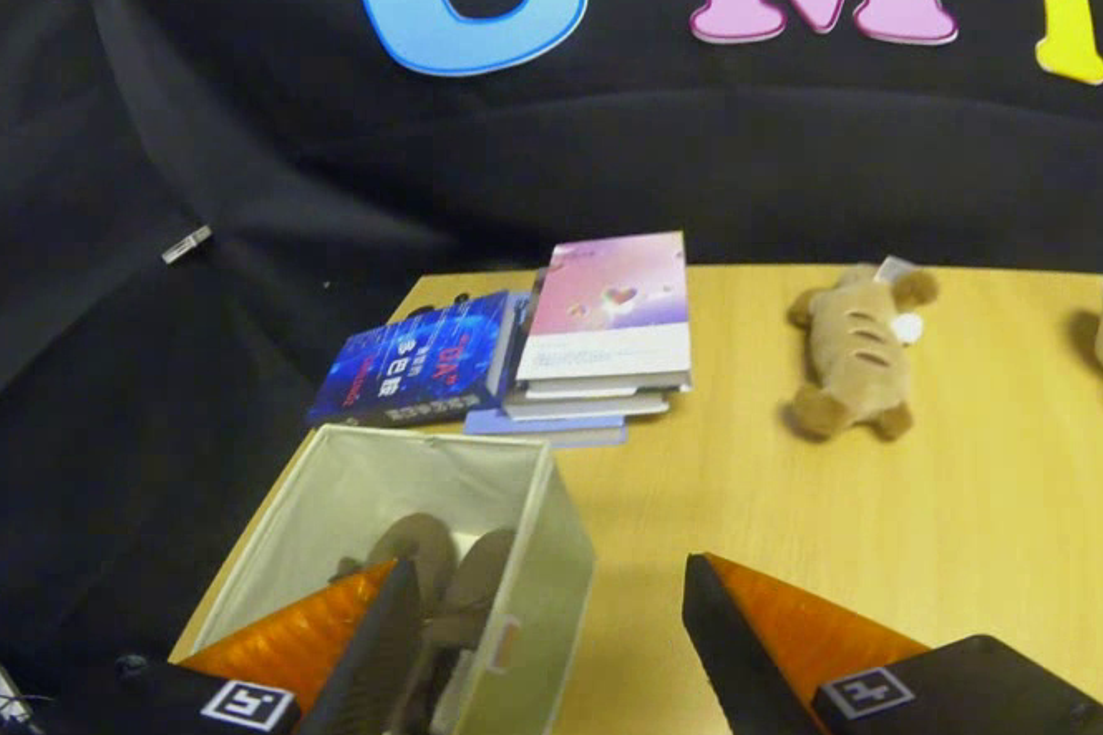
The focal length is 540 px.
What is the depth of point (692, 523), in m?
0.439
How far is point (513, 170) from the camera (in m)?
0.733
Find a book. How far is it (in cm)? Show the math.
Position in the image: (609, 345)
Edges: (530, 326), (687, 309)
Size in the image = √((687 − 530)² + (326 − 309)²) = 158 px
Actual size ≈ 15.9 cm
Distance from the camera = focal length × actual size / size in the image = 540 × 15.9 / 158 = 54.3 cm
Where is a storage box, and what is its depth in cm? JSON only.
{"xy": [374, 478], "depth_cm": 42.8}
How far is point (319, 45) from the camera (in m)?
0.618
